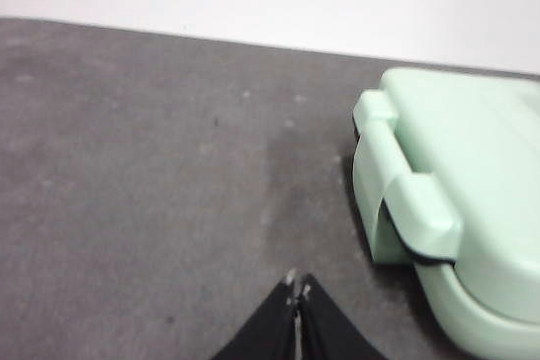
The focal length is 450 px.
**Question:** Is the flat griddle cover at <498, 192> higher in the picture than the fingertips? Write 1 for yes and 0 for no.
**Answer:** 1.

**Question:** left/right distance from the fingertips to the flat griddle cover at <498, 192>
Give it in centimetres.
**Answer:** Right 10.4cm.

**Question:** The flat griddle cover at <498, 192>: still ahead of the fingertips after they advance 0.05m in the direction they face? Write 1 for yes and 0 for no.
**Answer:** 1

